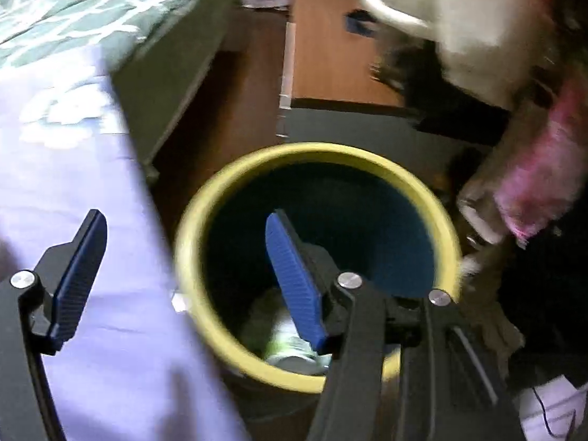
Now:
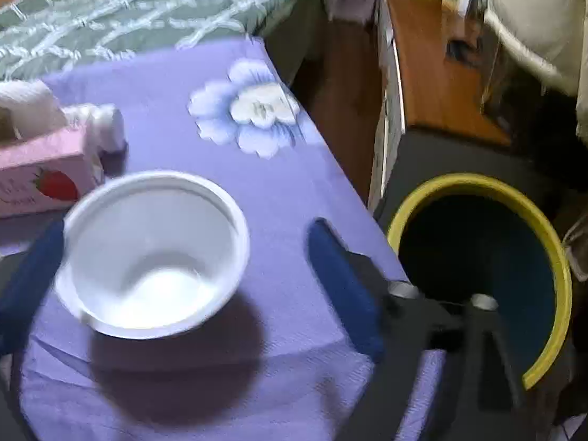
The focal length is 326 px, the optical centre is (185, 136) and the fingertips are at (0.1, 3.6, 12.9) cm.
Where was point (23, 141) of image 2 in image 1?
out of view
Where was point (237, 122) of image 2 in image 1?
[50, 123]
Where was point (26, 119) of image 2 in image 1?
out of view
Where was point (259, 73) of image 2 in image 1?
[83, 78]
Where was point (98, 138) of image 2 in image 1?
out of view
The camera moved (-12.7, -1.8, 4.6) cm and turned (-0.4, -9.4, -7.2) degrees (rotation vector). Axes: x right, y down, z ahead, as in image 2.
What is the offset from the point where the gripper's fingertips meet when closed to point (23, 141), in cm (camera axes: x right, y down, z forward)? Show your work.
In image 1: out of view, so can't triangulate
Depth by eye ≈ 23.3 cm
Right of the camera ≈ -12.7 cm
Down from the camera ≈ 0.4 cm
From the fingertips = (right, down, depth) - fingertips = (-12.7, 0.4, 23.3) - (0.1, 3.6, 12.9) = (-12.8, -3.2, 10.4) cm
Between the fingers? no
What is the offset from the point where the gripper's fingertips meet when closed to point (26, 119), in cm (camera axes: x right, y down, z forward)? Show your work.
In image 1: out of view, so can't triangulate
Depth by eye ≈ 23.5 cm
Right of the camera ≈ -12.5 cm
Down from the camera ≈ -1.4 cm
From the fingertips = (right, down, depth) - fingertips = (-12.5, -1.4, 23.5) - (0.1, 3.6, 12.9) = (-12.6, -5.0, 10.6) cm
Between the fingers? no
